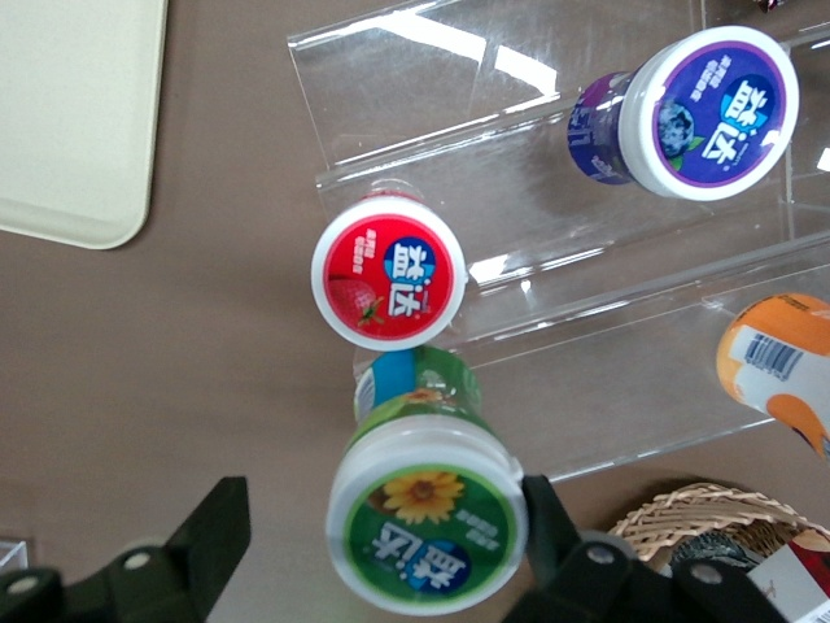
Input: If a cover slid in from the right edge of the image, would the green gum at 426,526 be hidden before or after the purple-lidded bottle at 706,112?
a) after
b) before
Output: a)
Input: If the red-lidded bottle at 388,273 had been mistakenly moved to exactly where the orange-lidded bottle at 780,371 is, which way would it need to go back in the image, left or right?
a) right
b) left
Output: b)
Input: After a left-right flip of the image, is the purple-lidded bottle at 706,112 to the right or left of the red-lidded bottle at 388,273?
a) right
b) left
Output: b)
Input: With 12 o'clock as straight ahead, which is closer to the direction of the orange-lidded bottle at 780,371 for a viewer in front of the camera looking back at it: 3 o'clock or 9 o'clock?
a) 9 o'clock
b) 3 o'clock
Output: a)
